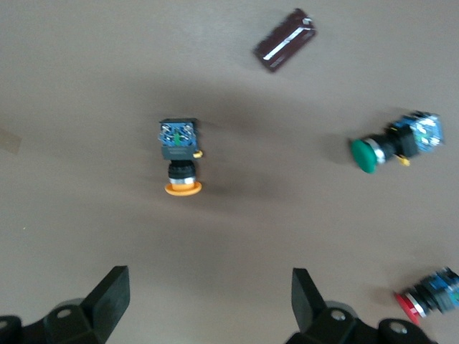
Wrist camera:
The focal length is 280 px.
What is the two-direction offset between the gripper axis and the red-capped button at [431, 294]?
=> Right by 0.265 m; down by 0.114 m.
In the approach direction, what's the distance between the fingertips and the red-capped button at [431, 294]?
=> 0.168 m.
